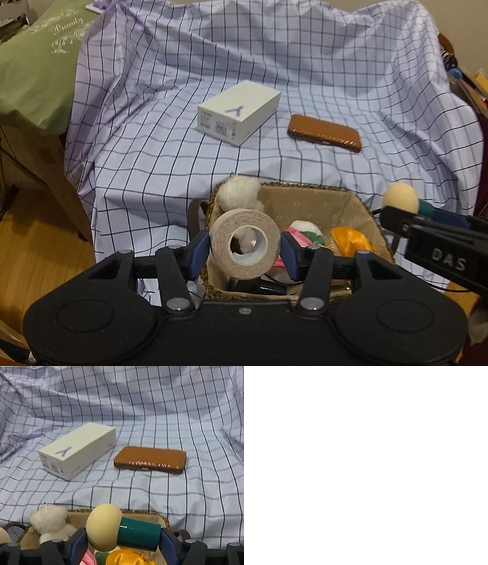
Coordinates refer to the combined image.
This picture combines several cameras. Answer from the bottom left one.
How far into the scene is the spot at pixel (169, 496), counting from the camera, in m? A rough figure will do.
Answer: Close to 0.35m.
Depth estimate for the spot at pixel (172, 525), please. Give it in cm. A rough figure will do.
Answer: Somewhere near 32cm.
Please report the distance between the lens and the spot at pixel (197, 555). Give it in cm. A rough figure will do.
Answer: Depth: 8cm.
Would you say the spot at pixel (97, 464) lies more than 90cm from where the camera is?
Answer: no
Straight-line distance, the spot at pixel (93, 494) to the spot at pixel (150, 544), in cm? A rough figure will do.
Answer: Approximately 25cm.
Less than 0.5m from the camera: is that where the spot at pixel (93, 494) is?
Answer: yes
